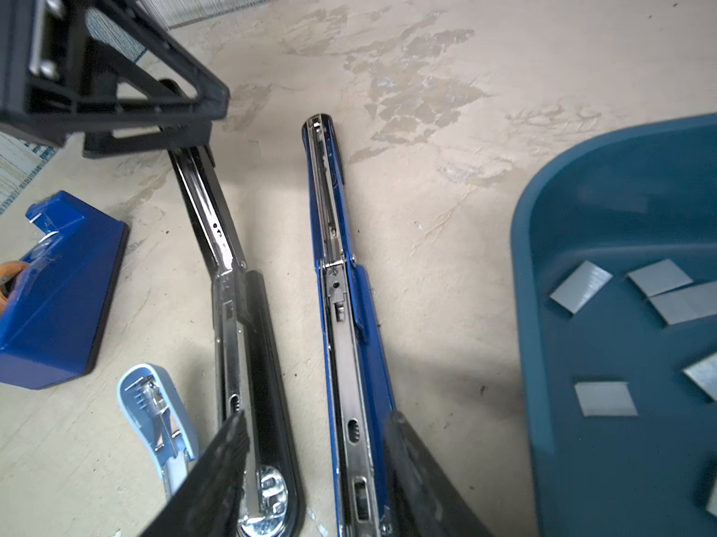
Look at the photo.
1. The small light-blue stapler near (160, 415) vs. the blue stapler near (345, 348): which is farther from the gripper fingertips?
small light-blue stapler
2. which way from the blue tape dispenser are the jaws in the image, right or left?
right
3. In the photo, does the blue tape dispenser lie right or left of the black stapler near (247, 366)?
left
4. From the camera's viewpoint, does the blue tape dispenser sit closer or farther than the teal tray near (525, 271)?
farther
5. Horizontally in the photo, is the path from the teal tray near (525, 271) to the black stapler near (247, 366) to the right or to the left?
left
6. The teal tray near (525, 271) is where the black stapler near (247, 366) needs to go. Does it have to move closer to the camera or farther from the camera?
closer
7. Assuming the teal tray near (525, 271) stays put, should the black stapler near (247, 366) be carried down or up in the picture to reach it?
up
